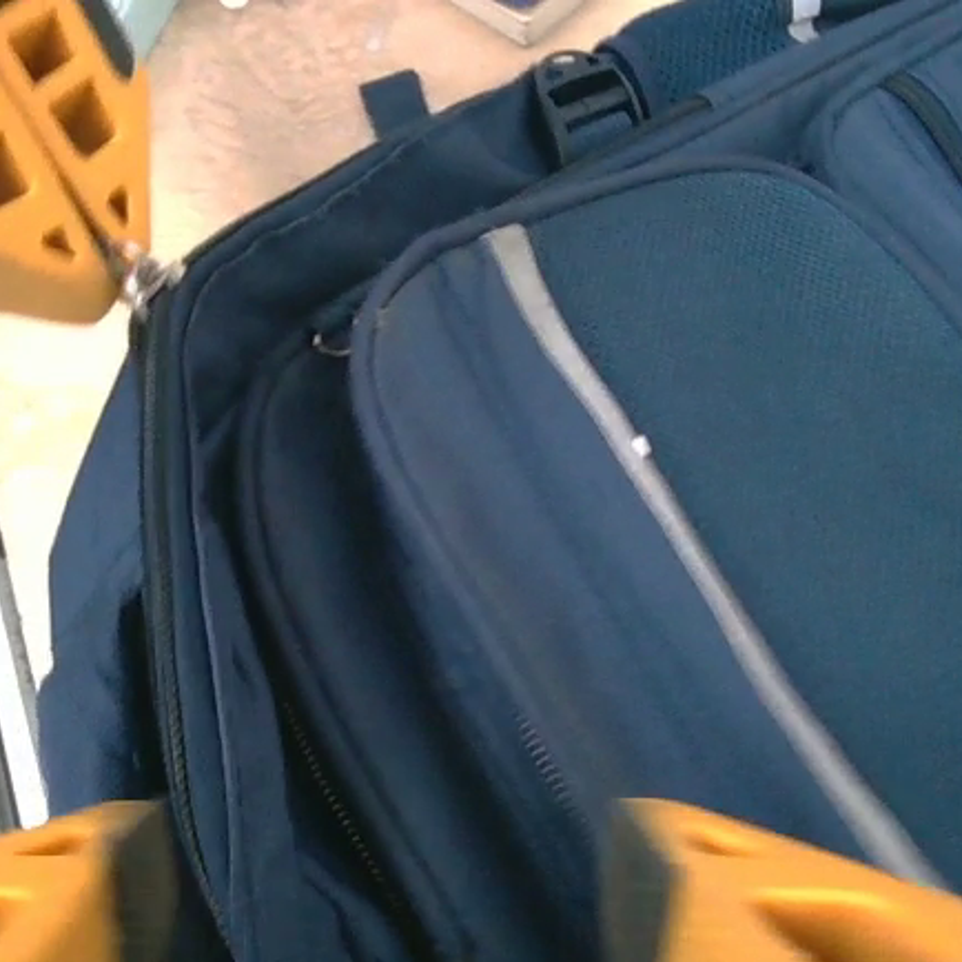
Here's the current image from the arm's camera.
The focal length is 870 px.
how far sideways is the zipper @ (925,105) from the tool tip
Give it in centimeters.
Right 14.4 centimeters.
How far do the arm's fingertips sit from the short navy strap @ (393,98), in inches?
13.5 inches.
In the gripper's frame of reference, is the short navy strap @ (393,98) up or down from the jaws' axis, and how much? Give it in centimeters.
Up 7.7 centimeters.
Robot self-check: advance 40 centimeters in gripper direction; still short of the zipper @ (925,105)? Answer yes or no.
No.
